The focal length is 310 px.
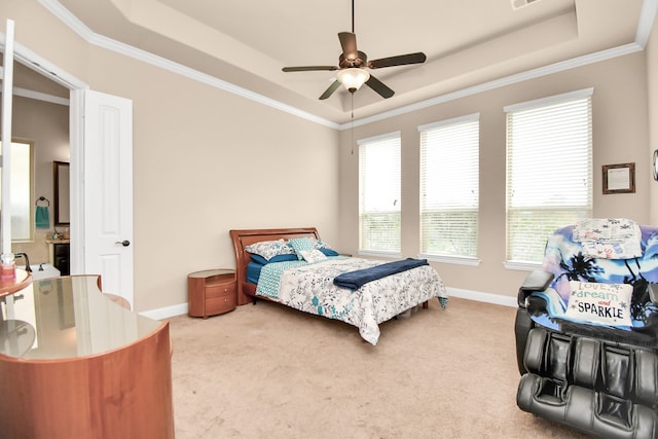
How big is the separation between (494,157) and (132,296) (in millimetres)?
4776

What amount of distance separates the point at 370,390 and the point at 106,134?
341cm

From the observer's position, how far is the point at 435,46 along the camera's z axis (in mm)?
3881

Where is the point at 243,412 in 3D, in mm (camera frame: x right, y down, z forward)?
(-541, 1219, 1929)

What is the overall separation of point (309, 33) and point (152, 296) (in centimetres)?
360

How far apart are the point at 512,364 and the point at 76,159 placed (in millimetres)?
4347

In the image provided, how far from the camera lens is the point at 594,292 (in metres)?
2.13

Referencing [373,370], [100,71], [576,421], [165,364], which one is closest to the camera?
[165,364]

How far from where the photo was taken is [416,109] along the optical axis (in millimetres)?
5016

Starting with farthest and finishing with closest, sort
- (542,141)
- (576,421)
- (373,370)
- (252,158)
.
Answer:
(252,158) > (542,141) > (373,370) > (576,421)

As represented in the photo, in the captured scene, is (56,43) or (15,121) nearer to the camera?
(56,43)

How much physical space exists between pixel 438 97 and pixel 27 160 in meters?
5.96

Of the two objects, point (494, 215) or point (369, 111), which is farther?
point (369, 111)

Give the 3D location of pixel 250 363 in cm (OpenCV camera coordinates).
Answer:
(-66, 121, 256)

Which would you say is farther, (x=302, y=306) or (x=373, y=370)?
(x=302, y=306)

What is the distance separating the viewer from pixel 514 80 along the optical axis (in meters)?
4.06

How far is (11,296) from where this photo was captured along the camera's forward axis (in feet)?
4.75

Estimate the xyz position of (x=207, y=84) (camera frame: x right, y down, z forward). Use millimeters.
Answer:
(-1629, -1801, 4090)

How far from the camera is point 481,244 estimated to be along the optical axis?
4359 millimetres

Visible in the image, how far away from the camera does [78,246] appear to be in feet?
9.70

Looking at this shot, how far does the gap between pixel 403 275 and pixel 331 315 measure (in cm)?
94

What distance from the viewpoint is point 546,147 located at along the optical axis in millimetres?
3852

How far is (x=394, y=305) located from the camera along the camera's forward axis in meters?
3.14
